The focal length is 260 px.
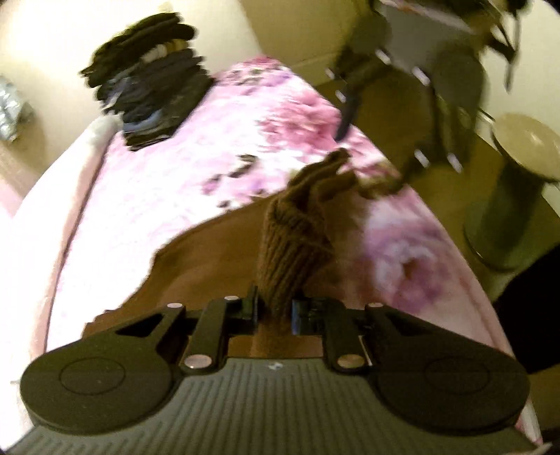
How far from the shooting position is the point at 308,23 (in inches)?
59.68

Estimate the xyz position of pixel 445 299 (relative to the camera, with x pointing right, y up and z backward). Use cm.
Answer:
(15.2, -6.6, -19.5)

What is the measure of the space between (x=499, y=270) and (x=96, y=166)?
1.527m

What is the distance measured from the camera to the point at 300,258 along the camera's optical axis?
108 millimetres

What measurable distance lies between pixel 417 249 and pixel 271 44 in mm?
1985

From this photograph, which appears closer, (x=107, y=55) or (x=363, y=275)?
(x=363, y=275)

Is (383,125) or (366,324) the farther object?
(383,125)

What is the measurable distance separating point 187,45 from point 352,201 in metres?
0.795

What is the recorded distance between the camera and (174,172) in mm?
541

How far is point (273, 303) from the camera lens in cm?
11.0

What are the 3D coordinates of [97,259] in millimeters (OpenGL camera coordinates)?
(-393, -69, -469)

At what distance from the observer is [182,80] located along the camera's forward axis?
0.682m

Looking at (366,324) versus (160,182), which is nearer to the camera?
(366,324)

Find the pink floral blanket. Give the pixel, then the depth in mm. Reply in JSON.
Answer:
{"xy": [196, 168], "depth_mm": 507}

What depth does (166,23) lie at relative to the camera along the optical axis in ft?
1.817

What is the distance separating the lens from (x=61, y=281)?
48.8 centimetres

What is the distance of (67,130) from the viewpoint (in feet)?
5.339

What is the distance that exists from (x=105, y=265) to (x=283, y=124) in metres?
0.456
